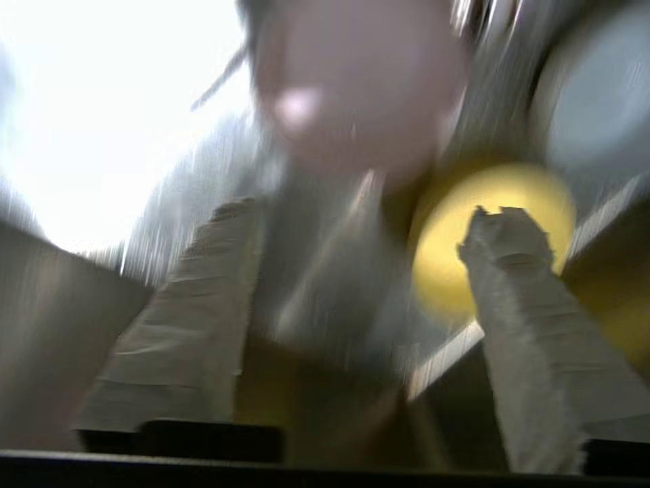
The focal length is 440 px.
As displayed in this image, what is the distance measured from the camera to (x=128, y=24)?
0.831 feet

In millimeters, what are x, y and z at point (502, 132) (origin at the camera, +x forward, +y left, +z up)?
(323, -132, 83)

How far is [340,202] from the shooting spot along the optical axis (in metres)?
0.33

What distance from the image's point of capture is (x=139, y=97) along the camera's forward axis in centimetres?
27.4

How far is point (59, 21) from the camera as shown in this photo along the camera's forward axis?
247 millimetres

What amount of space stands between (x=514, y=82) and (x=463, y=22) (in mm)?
57

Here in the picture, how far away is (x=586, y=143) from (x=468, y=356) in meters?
0.21

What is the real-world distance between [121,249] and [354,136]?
18.7 cm

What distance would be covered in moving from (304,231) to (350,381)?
161 millimetres

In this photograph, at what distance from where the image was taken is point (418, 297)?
0.39 meters

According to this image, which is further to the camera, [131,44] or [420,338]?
[420,338]

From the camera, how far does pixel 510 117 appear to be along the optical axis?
1.046ft

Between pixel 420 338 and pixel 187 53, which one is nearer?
pixel 187 53

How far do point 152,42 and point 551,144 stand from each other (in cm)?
29.0

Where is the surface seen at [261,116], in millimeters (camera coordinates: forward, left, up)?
(292, 43, 86)

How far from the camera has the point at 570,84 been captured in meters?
0.31

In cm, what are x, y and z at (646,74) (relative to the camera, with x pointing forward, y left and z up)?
(31.3, -23.1, 12.2)

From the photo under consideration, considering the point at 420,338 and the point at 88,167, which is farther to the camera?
the point at 420,338

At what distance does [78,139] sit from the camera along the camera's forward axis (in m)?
0.28

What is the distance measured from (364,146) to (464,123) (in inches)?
2.96

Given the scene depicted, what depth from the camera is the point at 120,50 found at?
0.26 m
